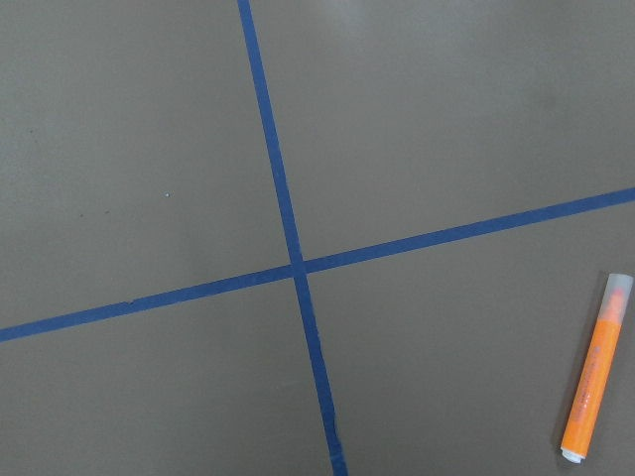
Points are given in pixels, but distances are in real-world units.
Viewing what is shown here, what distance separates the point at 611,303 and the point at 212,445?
30.6 centimetres

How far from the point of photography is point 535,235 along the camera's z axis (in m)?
0.348

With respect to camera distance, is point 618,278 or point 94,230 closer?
point 618,278

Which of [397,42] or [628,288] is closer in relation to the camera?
[628,288]

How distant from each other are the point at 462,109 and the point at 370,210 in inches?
4.42

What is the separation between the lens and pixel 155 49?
1.319 ft

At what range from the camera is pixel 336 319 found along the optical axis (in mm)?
347

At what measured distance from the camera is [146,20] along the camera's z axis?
408 mm

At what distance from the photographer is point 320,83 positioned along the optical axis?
0.385 metres

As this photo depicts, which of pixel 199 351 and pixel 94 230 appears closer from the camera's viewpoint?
pixel 199 351

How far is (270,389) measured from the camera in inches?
13.41

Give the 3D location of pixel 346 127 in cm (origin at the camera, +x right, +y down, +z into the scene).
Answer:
(2.4, -9.2, 37.6)

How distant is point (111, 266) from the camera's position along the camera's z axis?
0.367 metres

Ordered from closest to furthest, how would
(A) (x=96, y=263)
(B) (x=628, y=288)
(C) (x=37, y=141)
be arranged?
(B) (x=628, y=288), (A) (x=96, y=263), (C) (x=37, y=141)

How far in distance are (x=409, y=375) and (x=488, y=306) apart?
7.7 centimetres

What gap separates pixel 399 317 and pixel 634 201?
7.83 inches

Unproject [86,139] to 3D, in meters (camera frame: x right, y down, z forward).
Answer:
(-0.196, -0.085, 0.390)

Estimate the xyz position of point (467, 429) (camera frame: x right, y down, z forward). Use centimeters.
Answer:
(10.6, 13.4, 32.5)

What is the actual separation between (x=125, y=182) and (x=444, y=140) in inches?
10.30

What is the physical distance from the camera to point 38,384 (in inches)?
13.93

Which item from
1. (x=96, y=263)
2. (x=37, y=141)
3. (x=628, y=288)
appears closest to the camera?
(x=628, y=288)

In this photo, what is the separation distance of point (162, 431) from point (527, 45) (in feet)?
1.374

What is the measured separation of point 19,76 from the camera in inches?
16.02
